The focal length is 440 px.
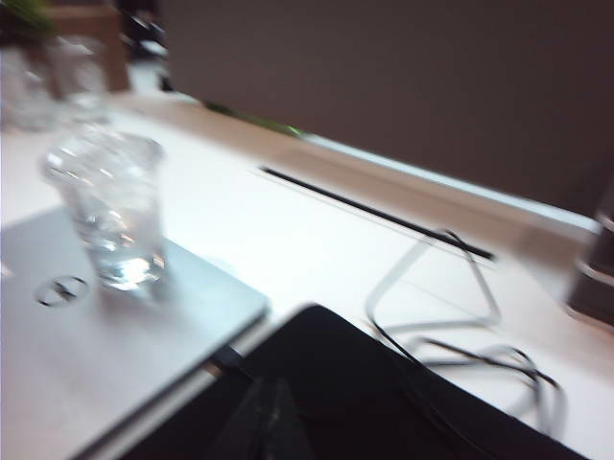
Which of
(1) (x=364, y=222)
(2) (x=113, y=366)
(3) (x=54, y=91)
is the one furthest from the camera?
(3) (x=54, y=91)

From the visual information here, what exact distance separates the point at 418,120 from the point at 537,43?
176 millimetres

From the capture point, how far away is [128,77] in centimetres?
102.7

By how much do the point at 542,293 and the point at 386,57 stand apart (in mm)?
368

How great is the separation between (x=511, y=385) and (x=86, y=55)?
840 millimetres

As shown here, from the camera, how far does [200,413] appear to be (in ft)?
1.046

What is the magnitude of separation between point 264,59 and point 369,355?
1.894ft

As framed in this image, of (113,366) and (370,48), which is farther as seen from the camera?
(370,48)

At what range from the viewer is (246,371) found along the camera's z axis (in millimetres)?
350

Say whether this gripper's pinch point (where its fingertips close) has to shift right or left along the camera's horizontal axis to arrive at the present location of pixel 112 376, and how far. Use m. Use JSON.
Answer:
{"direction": "left", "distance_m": 0.142}

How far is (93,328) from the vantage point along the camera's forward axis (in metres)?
0.371

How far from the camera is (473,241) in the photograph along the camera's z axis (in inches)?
20.57

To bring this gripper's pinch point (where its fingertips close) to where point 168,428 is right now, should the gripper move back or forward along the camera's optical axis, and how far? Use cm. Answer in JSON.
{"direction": "forward", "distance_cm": 21.3}

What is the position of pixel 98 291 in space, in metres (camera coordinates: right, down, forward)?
(-0.200, 0.059, 0.410)

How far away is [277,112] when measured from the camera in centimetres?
80.1

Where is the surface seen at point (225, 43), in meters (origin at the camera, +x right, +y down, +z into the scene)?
(-0.159, -0.341, 0.807)

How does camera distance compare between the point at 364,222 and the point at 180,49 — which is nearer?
the point at 364,222

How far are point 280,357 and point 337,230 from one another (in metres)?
0.214

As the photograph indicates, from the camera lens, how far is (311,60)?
2.282ft

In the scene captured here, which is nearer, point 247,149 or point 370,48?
point 370,48

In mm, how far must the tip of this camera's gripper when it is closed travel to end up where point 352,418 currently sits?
247

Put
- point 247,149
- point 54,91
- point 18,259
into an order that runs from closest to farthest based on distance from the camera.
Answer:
1. point 18,259
2. point 247,149
3. point 54,91

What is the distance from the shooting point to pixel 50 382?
1.066 feet

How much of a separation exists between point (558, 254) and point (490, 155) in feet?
0.500

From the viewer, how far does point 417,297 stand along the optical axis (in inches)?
17.21

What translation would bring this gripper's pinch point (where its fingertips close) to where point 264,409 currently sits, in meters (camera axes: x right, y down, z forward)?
(-0.002, 0.002, 0.000)

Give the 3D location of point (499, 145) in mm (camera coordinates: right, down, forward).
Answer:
(238, -107, 559)
